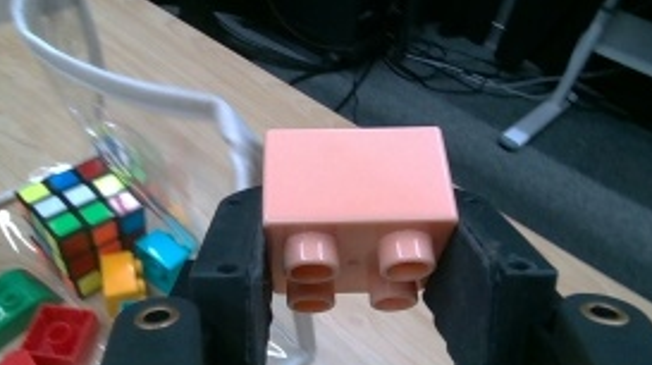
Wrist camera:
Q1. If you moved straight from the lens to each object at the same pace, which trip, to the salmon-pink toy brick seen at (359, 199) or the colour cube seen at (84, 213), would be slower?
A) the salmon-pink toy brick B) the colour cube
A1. B

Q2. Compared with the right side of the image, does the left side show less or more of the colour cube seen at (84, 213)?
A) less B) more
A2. B

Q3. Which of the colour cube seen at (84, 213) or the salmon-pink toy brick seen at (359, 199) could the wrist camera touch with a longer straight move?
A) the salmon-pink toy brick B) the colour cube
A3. B

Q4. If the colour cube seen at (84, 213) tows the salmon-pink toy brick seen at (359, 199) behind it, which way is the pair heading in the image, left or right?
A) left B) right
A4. A

